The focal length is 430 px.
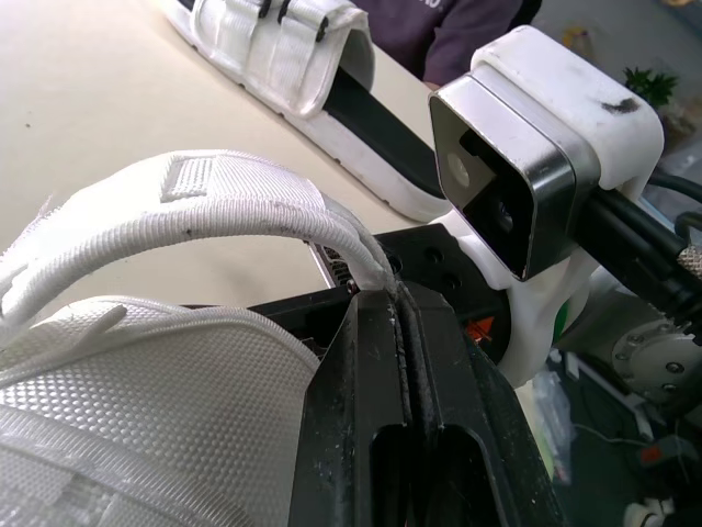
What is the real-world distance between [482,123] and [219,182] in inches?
2.13

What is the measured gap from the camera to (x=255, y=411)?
3.39 inches

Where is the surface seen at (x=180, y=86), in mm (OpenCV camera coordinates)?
(-108, -113, 270)

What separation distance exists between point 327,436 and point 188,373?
0.122 feet

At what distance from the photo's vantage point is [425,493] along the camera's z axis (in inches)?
2.32

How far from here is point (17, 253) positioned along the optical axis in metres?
0.069

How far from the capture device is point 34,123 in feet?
0.639

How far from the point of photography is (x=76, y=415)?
0.234ft

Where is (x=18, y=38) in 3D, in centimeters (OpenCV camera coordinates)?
(-17.5, -11.8, 22.3)

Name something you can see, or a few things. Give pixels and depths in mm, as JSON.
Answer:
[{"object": "white woven strap", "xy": [221, 221], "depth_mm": 66}, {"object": "sandal", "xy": [142, 429], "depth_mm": 75}]

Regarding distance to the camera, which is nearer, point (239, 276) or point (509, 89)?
point (509, 89)

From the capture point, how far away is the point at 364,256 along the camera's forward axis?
0.275 feet

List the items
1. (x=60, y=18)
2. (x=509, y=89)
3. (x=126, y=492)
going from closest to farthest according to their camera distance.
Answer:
(x=126, y=492) → (x=509, y=89) → (x=60, y=18)

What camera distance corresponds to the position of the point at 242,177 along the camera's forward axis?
0.075m

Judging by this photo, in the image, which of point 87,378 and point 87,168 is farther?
point 87,168

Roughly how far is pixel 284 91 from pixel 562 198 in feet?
0.817

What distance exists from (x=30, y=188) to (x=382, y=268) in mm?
163

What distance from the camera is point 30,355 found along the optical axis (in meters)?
0.072
